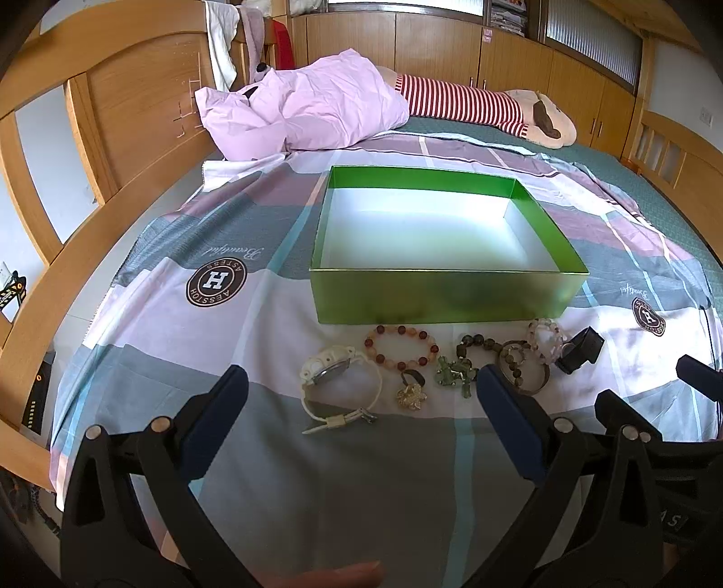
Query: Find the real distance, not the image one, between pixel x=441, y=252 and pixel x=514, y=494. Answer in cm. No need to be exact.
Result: 28 cm
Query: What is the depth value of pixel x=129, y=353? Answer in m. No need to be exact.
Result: 0.23 m
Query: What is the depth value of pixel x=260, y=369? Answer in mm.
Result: 228 mm
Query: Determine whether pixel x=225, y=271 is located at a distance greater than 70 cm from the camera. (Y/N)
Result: N
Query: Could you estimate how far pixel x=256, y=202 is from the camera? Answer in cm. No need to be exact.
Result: 42 cm
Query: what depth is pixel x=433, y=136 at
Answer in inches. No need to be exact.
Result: 26 in
